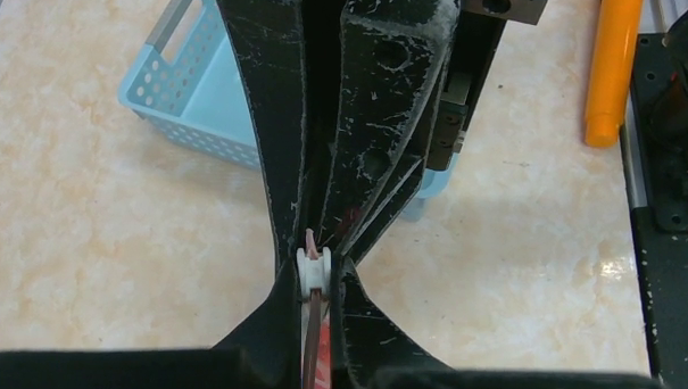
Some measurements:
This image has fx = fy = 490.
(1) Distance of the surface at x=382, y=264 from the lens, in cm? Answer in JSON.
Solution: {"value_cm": 43.4}
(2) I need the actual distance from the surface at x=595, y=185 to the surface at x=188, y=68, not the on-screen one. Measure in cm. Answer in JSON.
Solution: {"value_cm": 40.4}
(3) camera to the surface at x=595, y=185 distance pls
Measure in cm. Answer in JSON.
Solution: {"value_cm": 44.4}
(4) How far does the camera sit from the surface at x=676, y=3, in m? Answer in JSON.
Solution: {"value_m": 0.502}
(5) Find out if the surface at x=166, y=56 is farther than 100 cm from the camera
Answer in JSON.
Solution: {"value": false}
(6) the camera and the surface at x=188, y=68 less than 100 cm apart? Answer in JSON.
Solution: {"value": true}
